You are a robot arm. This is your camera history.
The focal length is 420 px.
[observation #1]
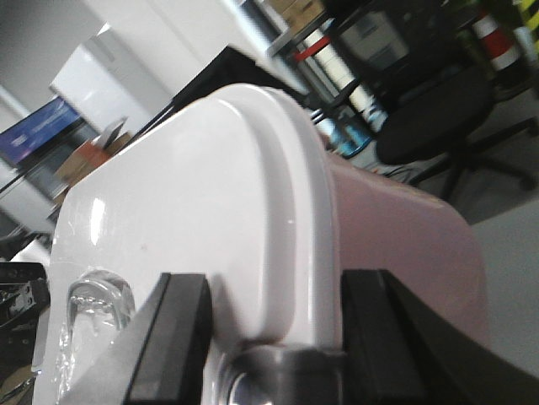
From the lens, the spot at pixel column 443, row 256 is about 185 millimetres away.
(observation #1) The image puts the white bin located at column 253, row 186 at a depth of 118 millimetres.
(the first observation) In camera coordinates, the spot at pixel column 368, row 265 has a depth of 140 millimetres.
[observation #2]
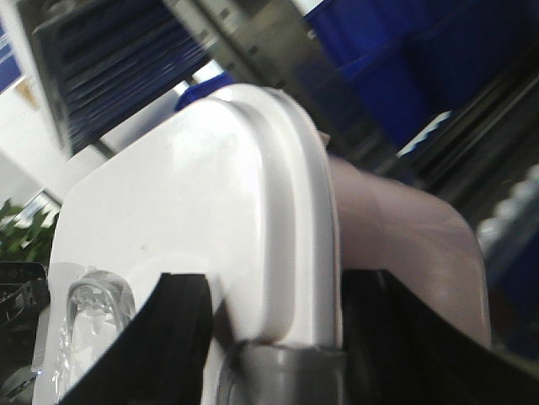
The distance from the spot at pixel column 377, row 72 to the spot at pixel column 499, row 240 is 420 millimetres.
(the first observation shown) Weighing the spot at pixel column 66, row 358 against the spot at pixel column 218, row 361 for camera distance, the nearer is the spot at pixel column 218, row 361.
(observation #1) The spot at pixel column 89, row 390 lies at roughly 70 millimetres from the camera.
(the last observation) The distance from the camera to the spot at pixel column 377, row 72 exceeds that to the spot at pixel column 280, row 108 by 676 millimetres.
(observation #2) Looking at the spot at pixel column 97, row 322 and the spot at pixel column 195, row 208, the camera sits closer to the spot at pixel column 195, row 208.
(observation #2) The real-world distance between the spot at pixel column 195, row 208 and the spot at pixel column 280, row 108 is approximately 44 millimetres.
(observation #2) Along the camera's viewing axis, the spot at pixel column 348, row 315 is 98 millimetres out.
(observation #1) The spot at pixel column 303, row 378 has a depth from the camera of 88 millimetres.
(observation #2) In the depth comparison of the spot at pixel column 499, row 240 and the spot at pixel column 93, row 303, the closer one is the spot at pixel column 93, row 303.
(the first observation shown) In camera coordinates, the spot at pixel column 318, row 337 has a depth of 98 millimetres.
